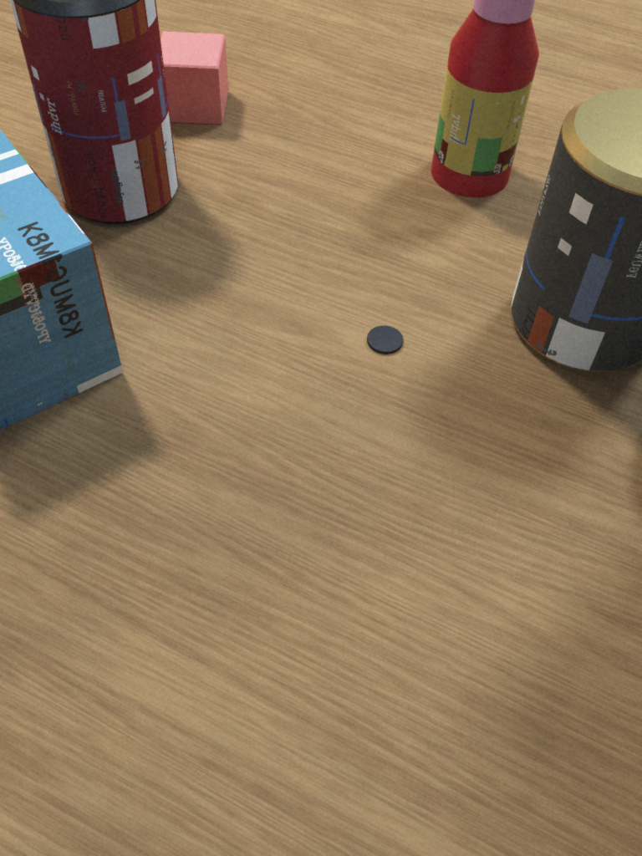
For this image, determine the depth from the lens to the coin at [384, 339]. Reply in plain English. Close to 16.6 in.
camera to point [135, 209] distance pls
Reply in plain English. 18.1 in.
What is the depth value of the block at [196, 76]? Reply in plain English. Approximately 19.8 in.
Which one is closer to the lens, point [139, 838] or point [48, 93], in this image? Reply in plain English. Point [139, 838], it seems.
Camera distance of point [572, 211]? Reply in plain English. It's roughly 13.9 in from the lens.
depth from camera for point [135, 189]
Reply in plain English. It's roughly 17.8 in from the lens.
